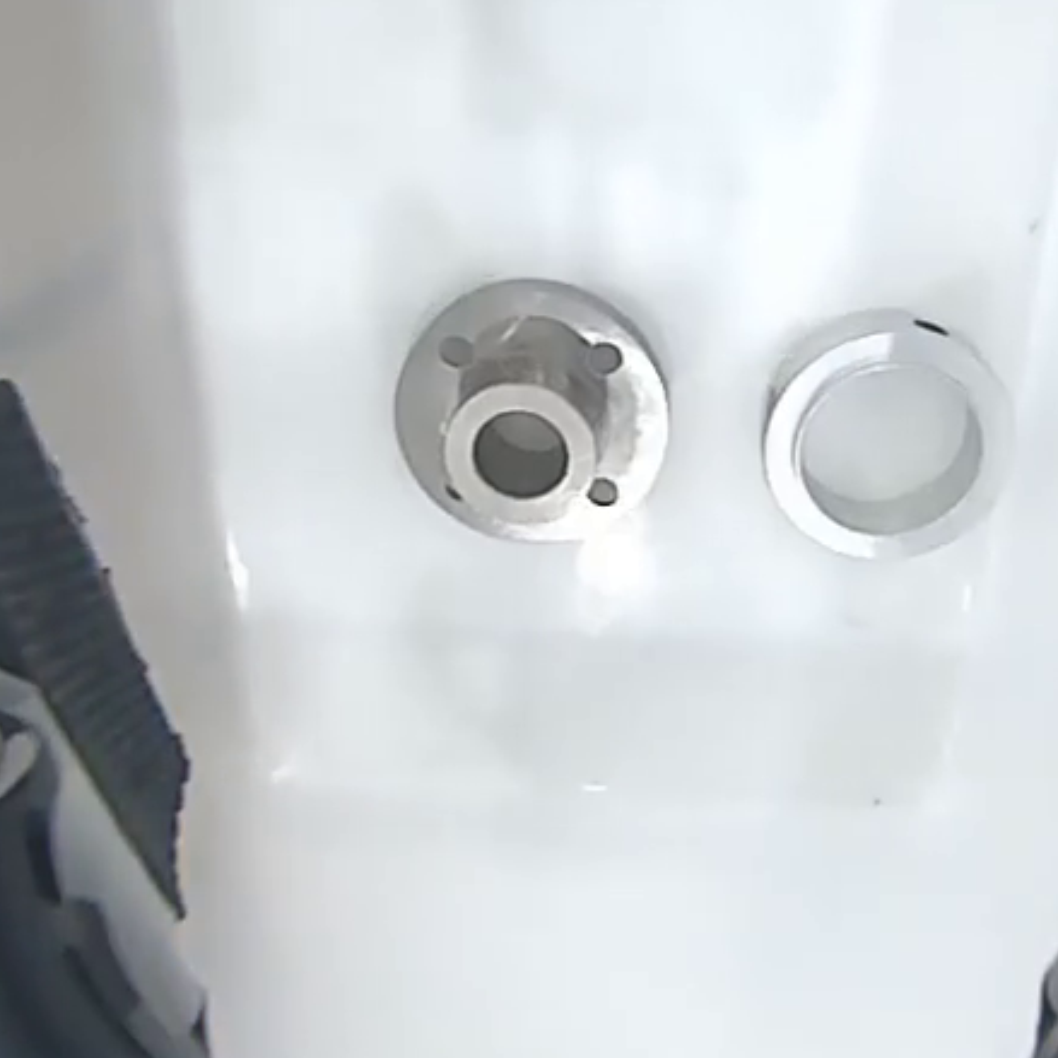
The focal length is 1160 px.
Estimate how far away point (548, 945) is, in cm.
29.8
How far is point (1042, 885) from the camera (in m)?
0.285
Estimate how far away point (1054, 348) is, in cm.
23.2
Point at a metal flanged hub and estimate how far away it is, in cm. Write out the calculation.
Location: (524, 408)
Edge pixels: (396, 410), (666, 410)
Size in the image = 666 - 396 = 270 px
Real size ~ 5.4 cm
Depth = focal length * real size / size in the image = 1160 * 5.4 / 270 = 23.2 cm
